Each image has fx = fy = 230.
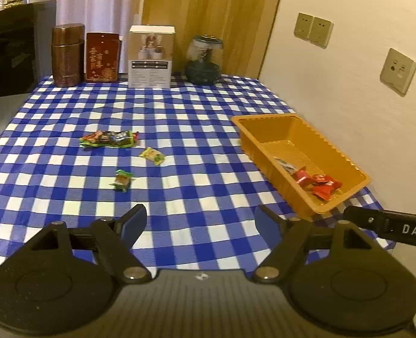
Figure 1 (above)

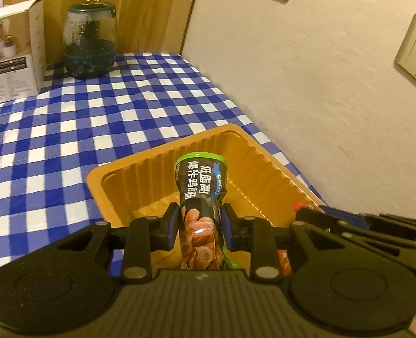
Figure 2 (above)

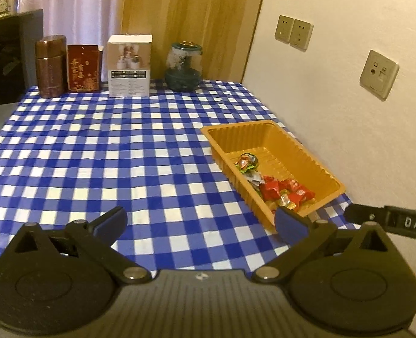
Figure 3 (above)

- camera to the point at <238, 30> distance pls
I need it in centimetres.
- 73.3 centimetres, roughly.
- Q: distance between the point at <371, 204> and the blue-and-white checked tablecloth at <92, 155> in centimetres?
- The distance is about 62.5 centimetres.
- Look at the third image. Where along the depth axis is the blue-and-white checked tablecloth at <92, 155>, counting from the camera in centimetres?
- About 43.2 centimetres from the camera.
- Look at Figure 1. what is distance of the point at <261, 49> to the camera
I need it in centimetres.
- Roughly 79.6 centimetres from the viewpoint.
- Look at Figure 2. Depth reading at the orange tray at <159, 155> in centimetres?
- Maybe 23.6 centimetres.
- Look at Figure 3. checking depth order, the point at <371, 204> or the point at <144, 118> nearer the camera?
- I'd say the point at <371, 204>.
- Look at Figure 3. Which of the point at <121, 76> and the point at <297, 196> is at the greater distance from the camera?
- It would be the point at <121, 76>.
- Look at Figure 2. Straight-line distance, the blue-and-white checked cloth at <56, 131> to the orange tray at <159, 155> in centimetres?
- approx 19.9 centimetres
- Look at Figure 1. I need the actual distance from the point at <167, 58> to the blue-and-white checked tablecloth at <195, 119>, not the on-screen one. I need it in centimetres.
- Looks like 21.9 centimetres.
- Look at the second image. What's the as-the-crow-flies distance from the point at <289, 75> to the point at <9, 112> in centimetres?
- My estimate is 51.2 centimetres.
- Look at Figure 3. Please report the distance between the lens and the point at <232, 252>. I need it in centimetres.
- Close to 33.1 centimetres.
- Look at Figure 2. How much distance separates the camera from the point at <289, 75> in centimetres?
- Depth: 34.7 centimetres.
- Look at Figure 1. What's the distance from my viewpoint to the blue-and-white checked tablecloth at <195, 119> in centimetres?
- The depth is 54.7 centimetres.
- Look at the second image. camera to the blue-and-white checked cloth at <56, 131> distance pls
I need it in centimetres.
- I'd say 29.4 centimetres.
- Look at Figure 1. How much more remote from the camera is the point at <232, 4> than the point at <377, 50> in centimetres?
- Approximately 26.7 centimetres.
